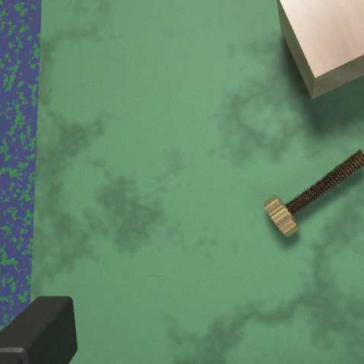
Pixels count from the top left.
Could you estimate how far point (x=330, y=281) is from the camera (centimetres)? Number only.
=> 16.1
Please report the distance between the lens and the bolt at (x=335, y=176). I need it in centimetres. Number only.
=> 14.8
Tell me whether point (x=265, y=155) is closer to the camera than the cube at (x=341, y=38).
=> No.
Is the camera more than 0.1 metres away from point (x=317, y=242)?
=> Yes.
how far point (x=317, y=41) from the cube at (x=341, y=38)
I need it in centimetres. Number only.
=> 0.9
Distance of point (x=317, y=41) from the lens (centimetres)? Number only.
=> 12.7
